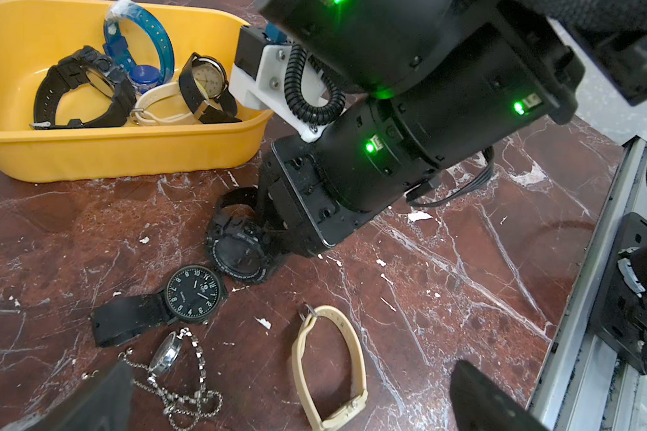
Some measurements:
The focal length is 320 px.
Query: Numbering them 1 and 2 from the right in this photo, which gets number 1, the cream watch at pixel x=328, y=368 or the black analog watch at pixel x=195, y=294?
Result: the cream watch
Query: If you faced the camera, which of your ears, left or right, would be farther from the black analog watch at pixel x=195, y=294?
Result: left
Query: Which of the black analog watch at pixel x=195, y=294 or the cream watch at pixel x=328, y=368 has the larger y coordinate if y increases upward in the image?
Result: the black analog watch
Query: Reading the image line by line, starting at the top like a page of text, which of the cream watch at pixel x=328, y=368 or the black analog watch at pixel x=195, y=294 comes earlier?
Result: the black analog watch
